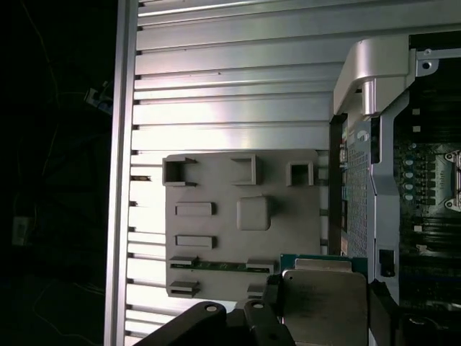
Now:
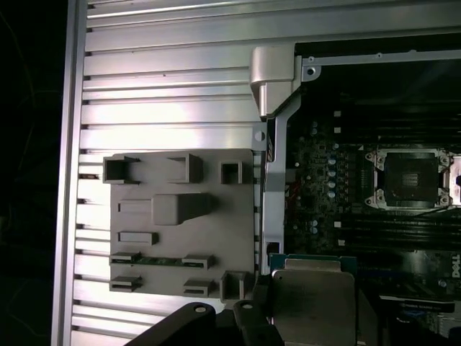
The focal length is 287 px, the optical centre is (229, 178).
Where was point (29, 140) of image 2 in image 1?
[50, 142]
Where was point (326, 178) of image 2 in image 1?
[401, 179]
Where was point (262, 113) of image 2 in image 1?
[367, 111]
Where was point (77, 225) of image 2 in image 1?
[129, 228]
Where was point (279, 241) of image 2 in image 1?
[394, 249]
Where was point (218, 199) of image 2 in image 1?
[282, 202]
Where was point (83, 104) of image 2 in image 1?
[134, 104]
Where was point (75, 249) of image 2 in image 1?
[128, 253]
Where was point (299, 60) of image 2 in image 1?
[413, 54]
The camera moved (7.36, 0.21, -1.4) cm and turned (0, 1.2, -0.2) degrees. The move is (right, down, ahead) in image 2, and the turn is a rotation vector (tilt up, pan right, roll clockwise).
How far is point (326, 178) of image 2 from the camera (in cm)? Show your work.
Same point in image 1: (401, 179)
Lens distortion: small
Without the rotation = (401, 179) rotated by (0, -1.2, 0.2) degrees = (393, 180)
Parallax in x = 393 - 326 = 67 px
Pixels from centre = 393 - 229 = 164 px
Depth = (focal length * move right - pixels from centre * move ahead) / parallax = (287 * 7.36 - 164 * (-1.4)) / 67 = (2112.32 - (-229.6)) / 67 = 2341.92 / 67 = 35.0 cm
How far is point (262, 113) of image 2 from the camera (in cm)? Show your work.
Same point in image 1: (367, 111)
Lens distortion: small
Without the rotation = (367, 111) rotated by (0, -1.2, 0.2) degrees = (360, 112)
Parallax in x = 360 - 262 = 98 px
Pixels from centre = 360 - 229 = 131 px
Depth = (focal length * move right - pixels from centre * move ahead) / parallax = (287 * 7.36 - 131 * (-1.4)) / 98 = (2112.32 - (-183.4)) / 98 = 2295.72 / 98 = 23.4 cm
